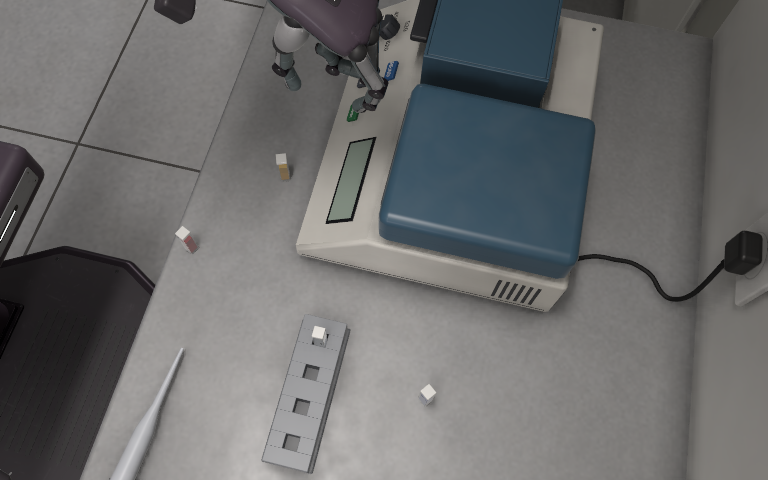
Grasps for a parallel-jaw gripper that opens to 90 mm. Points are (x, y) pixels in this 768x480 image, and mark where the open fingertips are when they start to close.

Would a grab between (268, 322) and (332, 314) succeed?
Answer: No

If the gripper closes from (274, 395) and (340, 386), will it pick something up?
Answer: Yes

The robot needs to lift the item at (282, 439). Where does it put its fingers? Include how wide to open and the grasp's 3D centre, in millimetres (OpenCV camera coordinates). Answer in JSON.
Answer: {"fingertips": [[276, 385], [338, 400]], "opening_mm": 74, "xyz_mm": [-89, 177, 801]}

